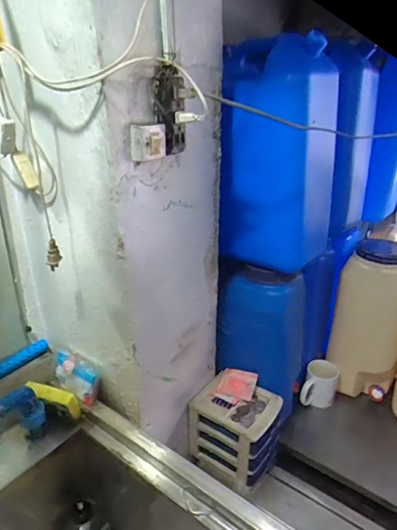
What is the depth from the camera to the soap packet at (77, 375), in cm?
72.9
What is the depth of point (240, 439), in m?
0.80
